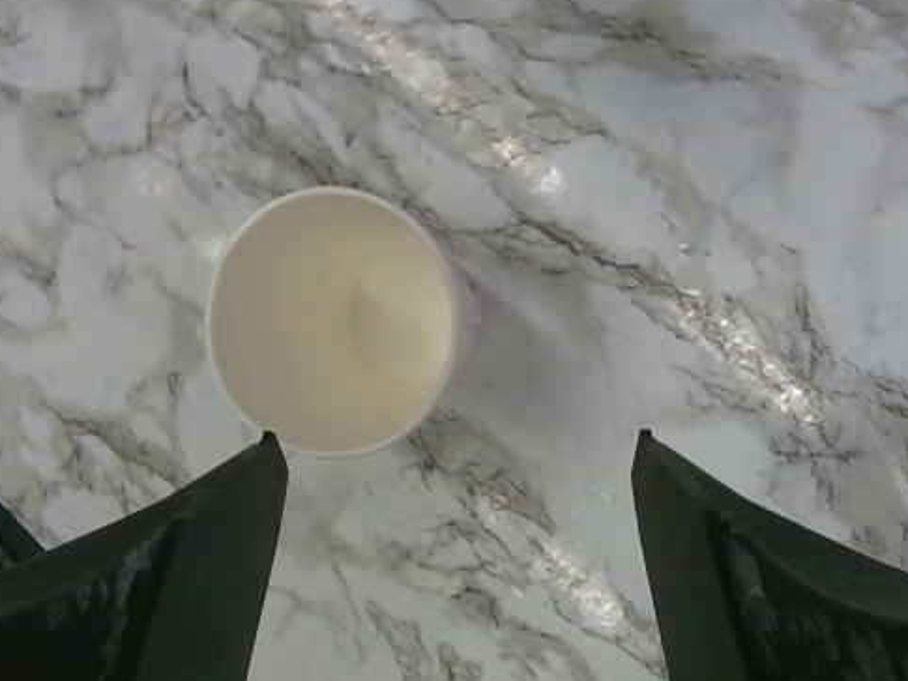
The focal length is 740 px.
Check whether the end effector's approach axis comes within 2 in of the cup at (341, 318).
no
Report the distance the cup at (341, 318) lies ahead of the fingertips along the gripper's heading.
around 0.164 m
